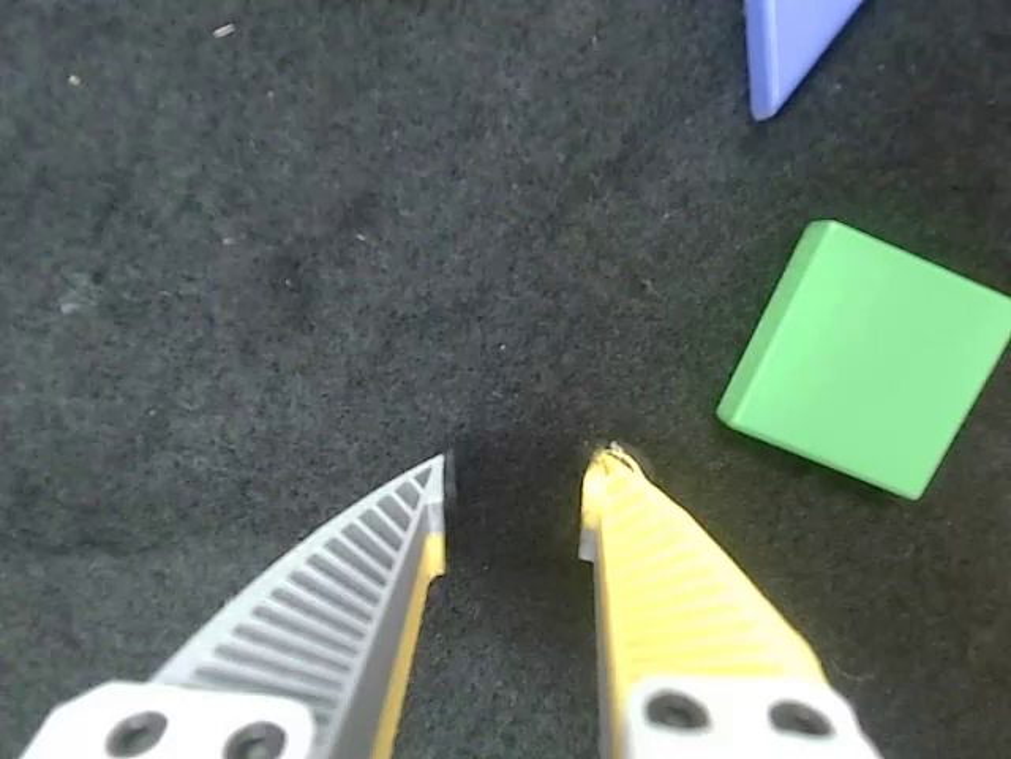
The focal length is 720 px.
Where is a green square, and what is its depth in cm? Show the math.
Position in the image: (868, 361)
Edges: (762, 315), (972, 407)
Apparent size = √((972 - 762)² + (407 - 315)²) = 229 px
Real size ≈ 3.9 cm
Depth = focal length × real size / apparent size = 720 × 3.9 / 229 = 12.3 cm
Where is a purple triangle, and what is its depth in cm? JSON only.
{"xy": [798, 38], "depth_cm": 11.8}
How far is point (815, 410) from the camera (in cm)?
12.8
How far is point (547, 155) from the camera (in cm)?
13.0
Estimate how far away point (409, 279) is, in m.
0.136
